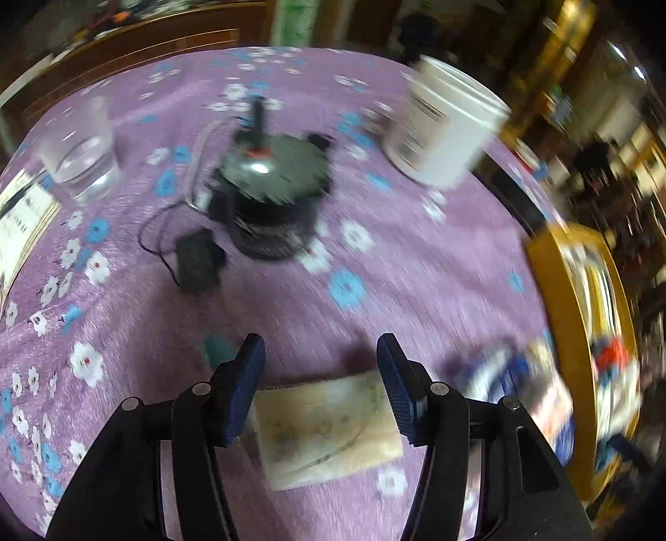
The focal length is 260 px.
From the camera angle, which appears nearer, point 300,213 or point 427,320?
point 300,213

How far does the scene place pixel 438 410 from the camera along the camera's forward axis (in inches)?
2.58

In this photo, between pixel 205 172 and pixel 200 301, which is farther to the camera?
pixel 205 172

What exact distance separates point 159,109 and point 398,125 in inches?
10.35

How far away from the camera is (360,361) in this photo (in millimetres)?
134

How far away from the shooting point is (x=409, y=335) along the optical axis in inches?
5.75

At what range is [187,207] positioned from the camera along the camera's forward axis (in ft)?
0.515

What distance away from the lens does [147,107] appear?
20.8 cm

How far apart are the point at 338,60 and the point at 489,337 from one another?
0.504m

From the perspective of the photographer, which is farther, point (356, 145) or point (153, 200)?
point (356, 145)

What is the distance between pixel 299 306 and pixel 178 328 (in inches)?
2.74

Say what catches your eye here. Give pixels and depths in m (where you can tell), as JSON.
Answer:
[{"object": "cable", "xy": [141, 234]}, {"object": "cream tissue pack", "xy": [329, 429], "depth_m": 0.094}, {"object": "clear glass", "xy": [79, 150]}]

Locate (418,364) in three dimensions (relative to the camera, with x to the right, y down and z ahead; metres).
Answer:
(0.038, 0.035, 0.090)

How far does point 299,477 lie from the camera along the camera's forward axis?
81mm

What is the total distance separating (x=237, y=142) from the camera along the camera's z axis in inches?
4.74

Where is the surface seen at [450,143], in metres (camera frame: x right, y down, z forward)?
(0.106, -0.106, 0.170)

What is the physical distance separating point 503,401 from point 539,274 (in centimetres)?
21.4

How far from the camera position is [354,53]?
404mm
